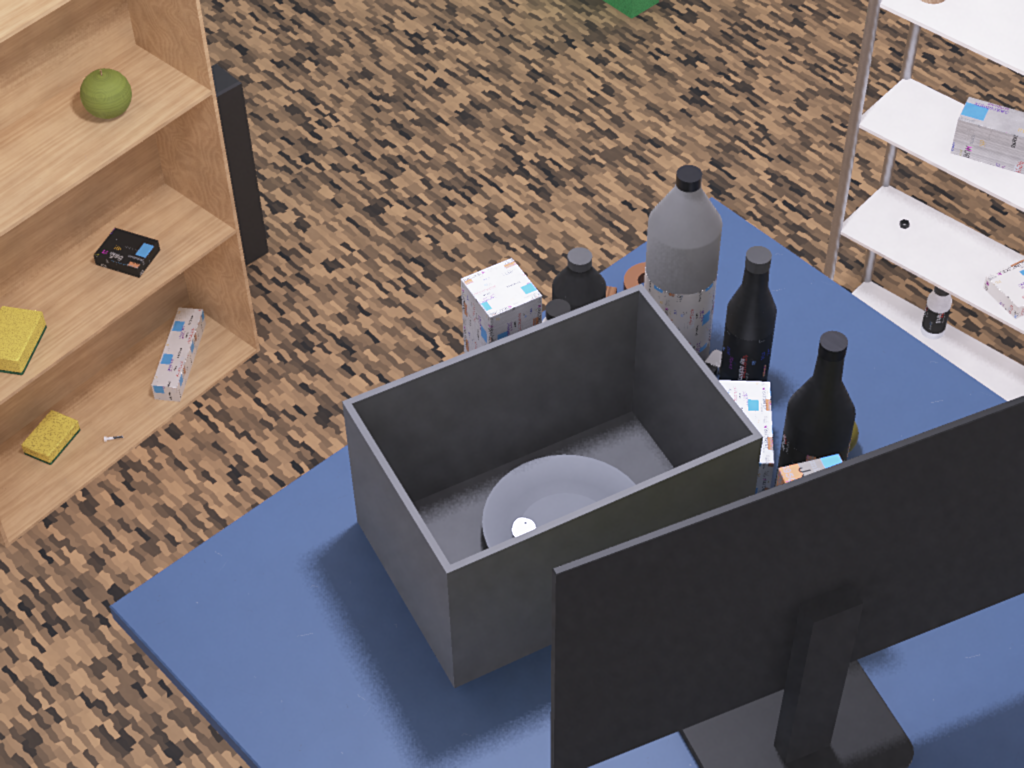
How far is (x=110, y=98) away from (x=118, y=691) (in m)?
0.942

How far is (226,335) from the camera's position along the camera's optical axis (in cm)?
342.8

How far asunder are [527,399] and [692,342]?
0.244 meters

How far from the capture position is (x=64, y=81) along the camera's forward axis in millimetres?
2931

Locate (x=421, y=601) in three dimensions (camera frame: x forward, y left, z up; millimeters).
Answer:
(2010, 100, -239)

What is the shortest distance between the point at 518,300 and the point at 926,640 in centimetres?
60.4

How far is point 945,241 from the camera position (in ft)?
10.558

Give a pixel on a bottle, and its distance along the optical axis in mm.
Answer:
[750, 322], 2180 mm

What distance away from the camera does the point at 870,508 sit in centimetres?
168.3

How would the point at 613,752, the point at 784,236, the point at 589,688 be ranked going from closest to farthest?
the point at 589,688 < the point at 613,752 < the point at 784,236

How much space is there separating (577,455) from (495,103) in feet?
5.923

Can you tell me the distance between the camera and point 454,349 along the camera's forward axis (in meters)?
3.408

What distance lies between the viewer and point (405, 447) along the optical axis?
2.104m

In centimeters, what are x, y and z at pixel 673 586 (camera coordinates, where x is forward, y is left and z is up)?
(163.6, -14.5, -18.1)

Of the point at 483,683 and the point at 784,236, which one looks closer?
the point at 483,683

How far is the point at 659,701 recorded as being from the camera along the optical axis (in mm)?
1781

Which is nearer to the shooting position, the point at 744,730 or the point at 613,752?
the point at 613,752

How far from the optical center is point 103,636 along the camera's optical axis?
300.0 cm
